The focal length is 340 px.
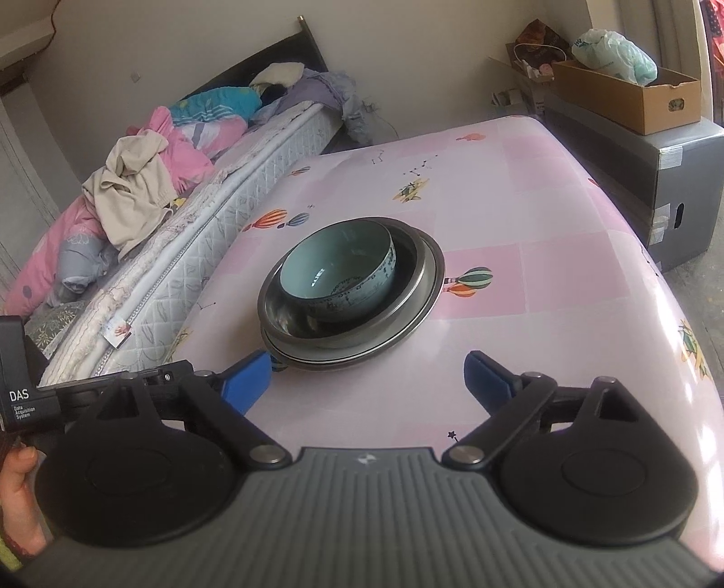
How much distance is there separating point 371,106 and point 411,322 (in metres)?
1.911

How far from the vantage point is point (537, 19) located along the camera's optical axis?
1.167 meters

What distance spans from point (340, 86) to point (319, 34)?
44.8cm

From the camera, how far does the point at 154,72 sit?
1.827 meters

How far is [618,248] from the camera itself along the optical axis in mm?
275

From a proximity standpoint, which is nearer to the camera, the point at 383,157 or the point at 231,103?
the point at 383,157

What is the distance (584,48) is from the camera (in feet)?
2.187

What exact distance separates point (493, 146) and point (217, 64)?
2.105 metres

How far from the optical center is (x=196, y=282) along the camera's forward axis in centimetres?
81.3

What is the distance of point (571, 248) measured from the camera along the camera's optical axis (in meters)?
0.304

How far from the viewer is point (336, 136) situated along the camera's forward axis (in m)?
1.738

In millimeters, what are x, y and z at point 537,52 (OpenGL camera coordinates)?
(834, 1097, -1221)

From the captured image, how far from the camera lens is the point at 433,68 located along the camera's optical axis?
1631 millimetres

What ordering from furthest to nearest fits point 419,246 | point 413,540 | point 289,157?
point 289,157, point 419,246, point 413,540

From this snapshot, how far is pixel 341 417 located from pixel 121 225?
3.381ft

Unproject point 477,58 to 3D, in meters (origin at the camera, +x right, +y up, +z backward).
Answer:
(0.615, 1.218, -1.522)

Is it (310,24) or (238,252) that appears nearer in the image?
(238,252)

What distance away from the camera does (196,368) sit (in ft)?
1.254

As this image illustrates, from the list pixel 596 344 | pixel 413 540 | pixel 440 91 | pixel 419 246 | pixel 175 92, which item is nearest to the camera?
pixel 413 540

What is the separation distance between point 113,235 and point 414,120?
66.41 inches

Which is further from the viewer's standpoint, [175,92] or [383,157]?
[175,92]

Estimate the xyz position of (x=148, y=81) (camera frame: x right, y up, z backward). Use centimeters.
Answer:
(-167.4, 151.0, -187.4)

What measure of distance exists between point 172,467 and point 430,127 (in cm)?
207.9
